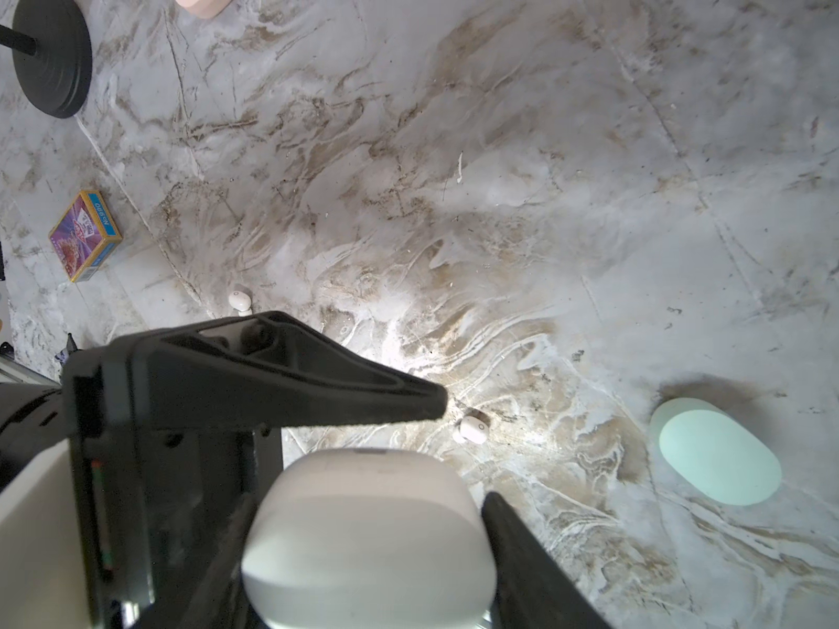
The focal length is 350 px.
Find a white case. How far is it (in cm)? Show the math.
Pixel: (364, 544)
Endpoints: (247, 538), (488, 538)
Size in pixels = 488 - 247 = 241 px
True size ≈ 5.4 cm
Depth = focal length · true size / size in pixels = 350 · 5.4 / 241 = 7.8 cm
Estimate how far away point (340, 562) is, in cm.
7.4
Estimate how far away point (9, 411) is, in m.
0.138
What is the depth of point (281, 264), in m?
0.319
